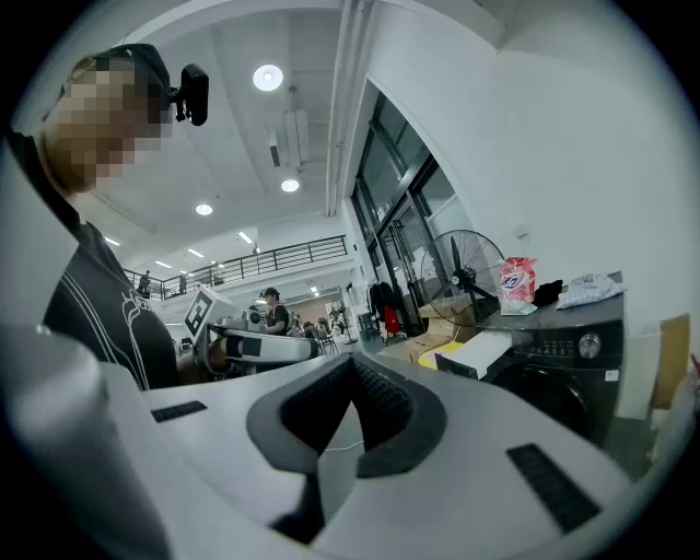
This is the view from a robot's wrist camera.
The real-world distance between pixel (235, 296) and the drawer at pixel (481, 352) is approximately 6.8 m.
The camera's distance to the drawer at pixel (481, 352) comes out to 0.5 m.
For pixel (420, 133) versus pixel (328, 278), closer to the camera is pixel (420, 133).
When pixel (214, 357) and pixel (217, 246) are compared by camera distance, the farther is pixel (217, 246).
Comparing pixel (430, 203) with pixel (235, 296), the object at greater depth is pixel (235, 296).
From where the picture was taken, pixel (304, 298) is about 6.1 m away.
